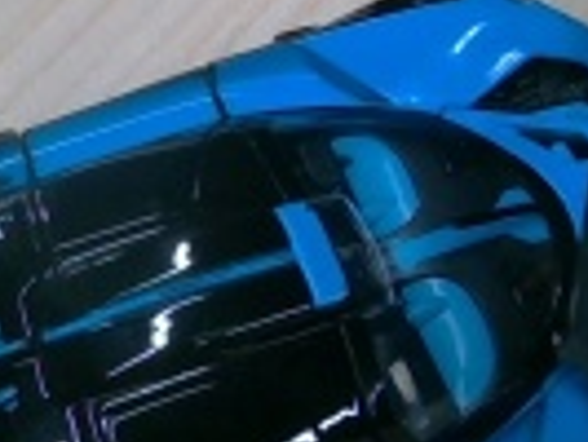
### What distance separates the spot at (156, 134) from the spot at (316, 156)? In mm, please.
18 millimetres

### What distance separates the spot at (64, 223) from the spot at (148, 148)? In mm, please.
14 millimetres

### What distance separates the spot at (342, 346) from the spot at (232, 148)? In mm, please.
25 millimetres

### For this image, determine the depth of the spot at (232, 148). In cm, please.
10.5 centimetres

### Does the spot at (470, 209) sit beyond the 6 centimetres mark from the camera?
yes

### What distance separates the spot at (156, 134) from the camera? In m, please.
0.106 metres

